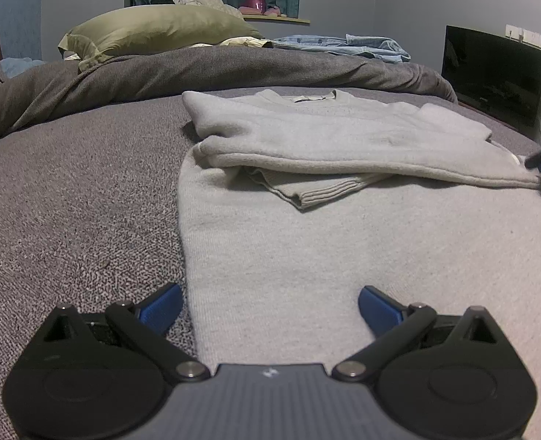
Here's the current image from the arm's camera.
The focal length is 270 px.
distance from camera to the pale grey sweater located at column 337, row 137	274 millimetres
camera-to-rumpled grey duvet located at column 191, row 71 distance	608 millimetres
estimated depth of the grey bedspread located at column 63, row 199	224 millimetres
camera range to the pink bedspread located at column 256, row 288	Pink bedspread not visible
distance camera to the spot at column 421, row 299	135 millimetres
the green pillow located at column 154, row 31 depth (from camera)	672 millimetres
